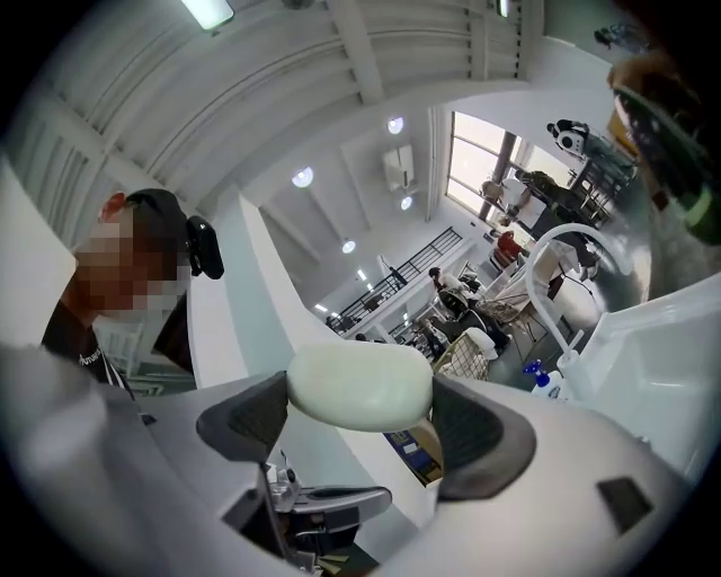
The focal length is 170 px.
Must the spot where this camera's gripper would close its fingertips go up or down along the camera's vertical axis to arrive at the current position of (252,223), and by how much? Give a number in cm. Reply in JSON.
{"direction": "up", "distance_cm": 44.4}

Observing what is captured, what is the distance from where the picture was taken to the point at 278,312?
0.513 m

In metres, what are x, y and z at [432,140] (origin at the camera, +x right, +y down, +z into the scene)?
(1.963, -4.072, 3.444)

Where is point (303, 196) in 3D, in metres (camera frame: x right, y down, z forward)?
(-1.384, -2.418, 3.857)

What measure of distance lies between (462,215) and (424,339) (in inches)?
176.18

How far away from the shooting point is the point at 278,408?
0.072 metres

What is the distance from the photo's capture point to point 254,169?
1017mm

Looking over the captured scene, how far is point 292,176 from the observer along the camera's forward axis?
1.139m

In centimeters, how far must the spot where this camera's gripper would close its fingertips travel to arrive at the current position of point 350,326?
607.0

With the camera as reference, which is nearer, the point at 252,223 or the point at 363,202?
the point at 252,223

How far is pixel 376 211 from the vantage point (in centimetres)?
544.1

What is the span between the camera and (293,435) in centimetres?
35.9

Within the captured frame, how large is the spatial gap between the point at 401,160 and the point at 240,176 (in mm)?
4852

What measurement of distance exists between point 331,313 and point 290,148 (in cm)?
580.5

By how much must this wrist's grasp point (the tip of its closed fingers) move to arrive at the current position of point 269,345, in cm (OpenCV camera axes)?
(-25.9, 10.6, 35.9)

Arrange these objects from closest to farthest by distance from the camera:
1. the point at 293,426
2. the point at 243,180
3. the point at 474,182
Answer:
the point at 293,426
the point at 243,180
the point at 474,182

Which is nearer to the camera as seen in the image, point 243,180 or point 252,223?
point 252,223

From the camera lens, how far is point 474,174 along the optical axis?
12.586ft

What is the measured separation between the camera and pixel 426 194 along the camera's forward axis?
5.326 metres

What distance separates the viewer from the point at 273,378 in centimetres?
7.4

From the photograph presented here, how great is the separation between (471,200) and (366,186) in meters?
3.499

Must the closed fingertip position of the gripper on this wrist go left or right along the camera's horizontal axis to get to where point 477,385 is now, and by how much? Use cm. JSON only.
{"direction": "right", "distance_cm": 5.6}

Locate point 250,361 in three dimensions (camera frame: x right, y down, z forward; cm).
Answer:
(-34.0, 21.7, 46.5)

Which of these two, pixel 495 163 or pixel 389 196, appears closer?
pixel 495 163

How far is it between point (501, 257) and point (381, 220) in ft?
13.765

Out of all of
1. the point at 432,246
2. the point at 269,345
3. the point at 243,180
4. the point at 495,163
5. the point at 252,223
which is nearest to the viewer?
the point at 269,345

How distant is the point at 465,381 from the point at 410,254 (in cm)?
663.2
